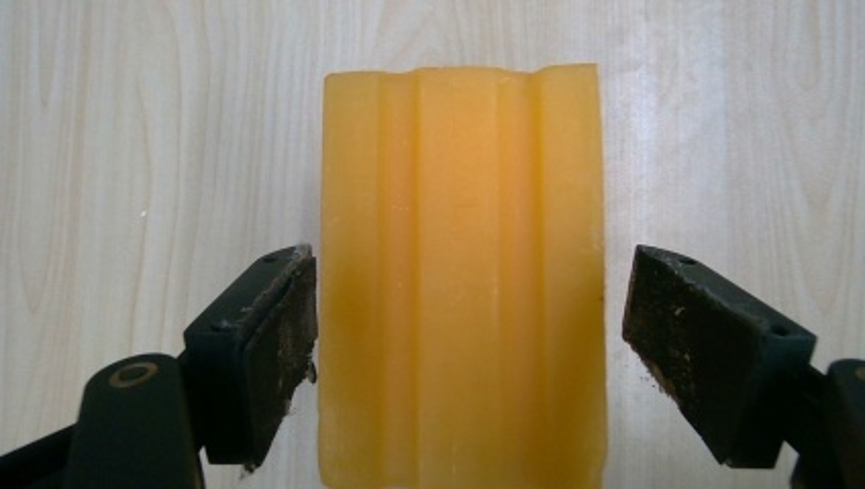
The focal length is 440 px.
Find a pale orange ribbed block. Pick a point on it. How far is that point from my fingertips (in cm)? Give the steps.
Where the fingertips would meet: pixel (470, 274), depth: about 11.4 cm
Pale orange ribbed block: pixel (464, 394), depth: about 10.5 cm
Ahead = object depth - fingertip depth = 10.5 - 11.4 = -0.9 cm
Right of the fingertips: about -0.2 cm
Down from the fingertips: about 2.8 cm
Total distance = sqrt(ahead^2 + right^2 + down^2) = sqrt((-0.9)^2 + (-0.2)^2 + 2.8^2) = 2.9 cm
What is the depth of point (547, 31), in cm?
19.8
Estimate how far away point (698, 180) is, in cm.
18.9
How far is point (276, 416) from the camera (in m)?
0.077
